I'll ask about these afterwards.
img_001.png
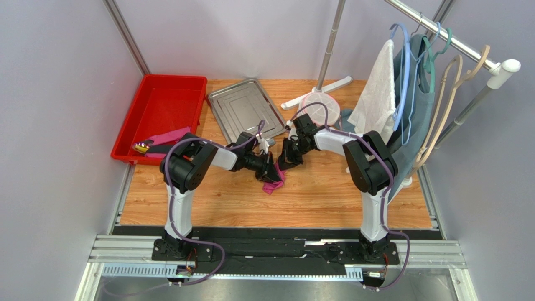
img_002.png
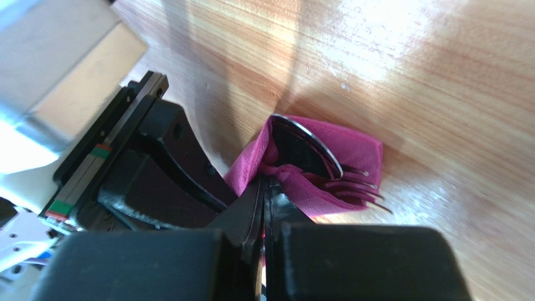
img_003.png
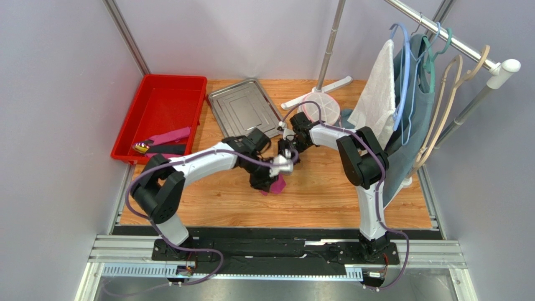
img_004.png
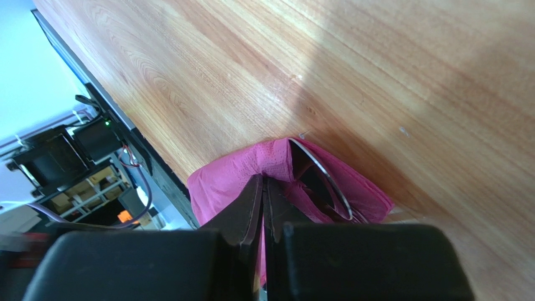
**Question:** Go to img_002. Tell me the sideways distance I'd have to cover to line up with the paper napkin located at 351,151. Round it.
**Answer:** 3 centimetres right

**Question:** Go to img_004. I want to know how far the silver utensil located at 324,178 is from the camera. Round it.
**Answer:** 11 centimetres

